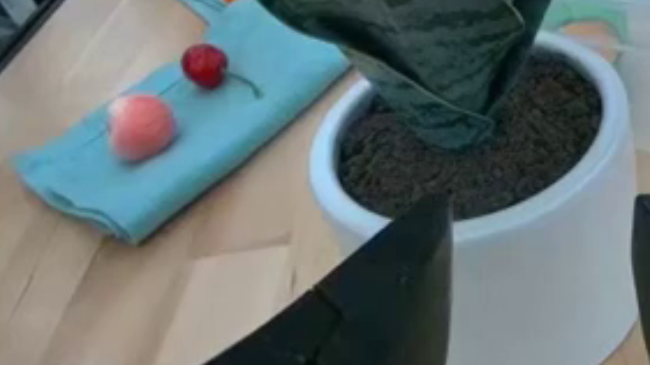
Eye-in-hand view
Pixel (x=551, y=137) has a depth from the camera of 0.210 m.
Of pixel (x=167, y=190) and pixel (x=15, y=139), the more remote from the camera is pixel (x=15, y=139).
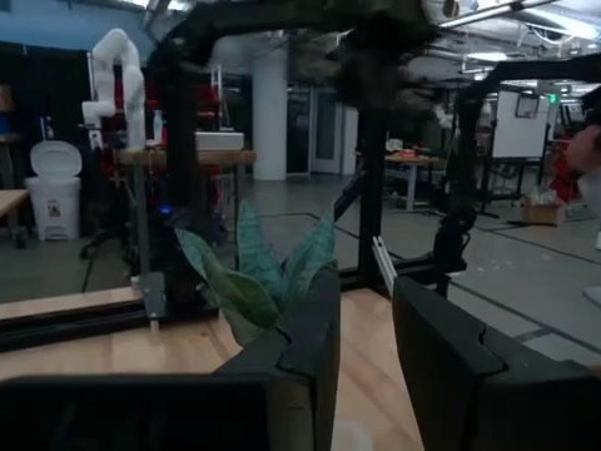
Pixel (x=56, y=238) has a depth from the camera of 3.634 m.
Of pixel (x=237, y=158) and pixel (x=82, y=142), the more remote from the camera is pixel (x=82, y=142).
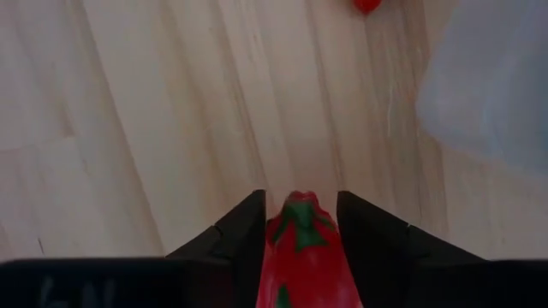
Pixel (x=113, y=196) has a depth from the camera of 0.119 m.
Of pixel (x=410, y=245) and pixel (x=420, y=185), the more remote from the camera is pixel (x=420, y=185).
